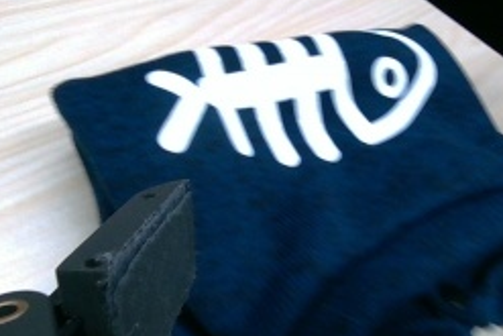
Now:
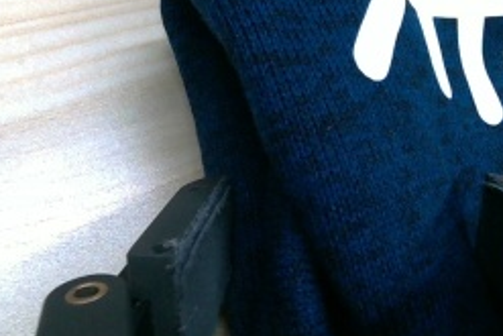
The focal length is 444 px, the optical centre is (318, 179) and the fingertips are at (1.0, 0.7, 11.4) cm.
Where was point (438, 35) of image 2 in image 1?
[241, 119]
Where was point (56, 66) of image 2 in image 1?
[6, 182]
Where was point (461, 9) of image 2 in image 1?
[253, 100]
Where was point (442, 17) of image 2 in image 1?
[243, 108]
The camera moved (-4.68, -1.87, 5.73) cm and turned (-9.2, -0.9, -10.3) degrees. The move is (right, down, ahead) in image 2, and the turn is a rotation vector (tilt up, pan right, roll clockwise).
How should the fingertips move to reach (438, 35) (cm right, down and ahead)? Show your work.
Match in image 1: (241, 119)
Lens distortion: small
Corrected for the turn = (241, 119) rotated by (9.2, 0.9, 10.3) degrees = (264, 32)
Parallax in x = 264 − 438 = -174 px
Pixels from centre = 264 − 318 = -54 px
Depth = (focal length × move right − pixels from centre × move ahead) ÷ parallax = (444 × (-4.68) − (-54) × 5.73) ÷ (-174) = (-2077.92 − (-309.42)) ÷ (-174) = -1768.5 ÷ (-174) = 10.2 cm
Right of the camera = (x − centre x) × depth ÷ focal length = (438 − 318) × 10.2 ÷ 444 = 2.8 cm
Down from the camera = (y − centre y) × depth ÷ focal length = (35 − 179) × 10.2 ÷ 444 = -3.3 cm
From the fingertips = (right, down, depth) − fingertips = (2.8, -3.3, 10.2) − (1.0, 0.7, 11.4) = (1.8, -4.0, -1.2) cm
If I closed now, would that point be between the fingertips? no
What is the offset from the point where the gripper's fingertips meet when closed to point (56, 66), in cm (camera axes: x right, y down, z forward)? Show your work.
Match in image 1: (6, 182)
Lens distortion: small, but the parallax is too slight for a reliable depth
Depth ≈ 11.5 cm
Right of the camera = (x − centre x) × depth ÷ focal length = (56 − 318) × 11.5 ÷ 444 = -6.8 cm
Down from the camera = (y − centre y) × depth ÷ focal length = (66 − 179) × 11.5 ÷ 444 = -2.9 cm
From the fingertips = (right, down, depth) − fingertips = (-6.8, -2.9, 11.5) − (1.0, 0.7, 11.4) = (-7.8, -3.6, 0.1) cm
If I closed now, would that point be between the fingertips? no
